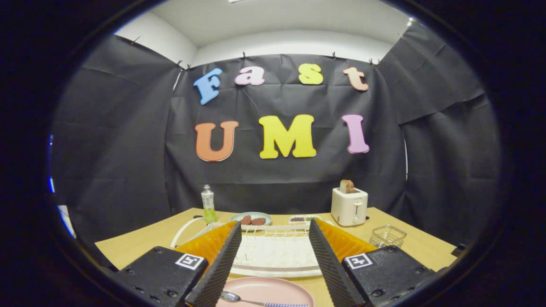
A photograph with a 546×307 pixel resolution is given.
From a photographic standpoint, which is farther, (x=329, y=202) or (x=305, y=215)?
(x=329, y=202)

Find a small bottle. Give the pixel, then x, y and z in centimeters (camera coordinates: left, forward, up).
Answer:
(208, 203), at (30.4, 63.0, -26.2)

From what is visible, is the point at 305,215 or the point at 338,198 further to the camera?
the point at 305,215

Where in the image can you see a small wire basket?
(386,235)

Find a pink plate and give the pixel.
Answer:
[262, 291]

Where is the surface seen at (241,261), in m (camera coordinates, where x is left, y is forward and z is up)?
(0.090, 0.311, -0.342)

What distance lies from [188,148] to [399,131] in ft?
5.049

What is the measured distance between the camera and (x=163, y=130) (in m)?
0.877

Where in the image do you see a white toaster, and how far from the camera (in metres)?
(349,205), 0.531 metres

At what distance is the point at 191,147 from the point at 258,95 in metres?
0.612

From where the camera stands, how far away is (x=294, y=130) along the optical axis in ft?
3.116

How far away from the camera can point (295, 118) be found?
0.960m

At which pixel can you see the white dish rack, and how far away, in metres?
[275, 253], 0.363 metres

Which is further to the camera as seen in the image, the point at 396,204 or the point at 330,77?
the point at 330,77

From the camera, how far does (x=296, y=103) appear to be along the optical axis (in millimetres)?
972

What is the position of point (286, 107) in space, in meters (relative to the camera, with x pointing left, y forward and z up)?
(-0.091, 0.972, 0.353)

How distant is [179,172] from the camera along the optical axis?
0.906m

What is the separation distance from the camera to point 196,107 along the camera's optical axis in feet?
3.243

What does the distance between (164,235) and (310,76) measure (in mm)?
1403

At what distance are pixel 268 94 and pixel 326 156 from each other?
0.614 metres

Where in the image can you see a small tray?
[301, 220]

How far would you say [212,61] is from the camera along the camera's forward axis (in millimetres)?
1029

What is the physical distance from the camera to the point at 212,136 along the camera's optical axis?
0.963m
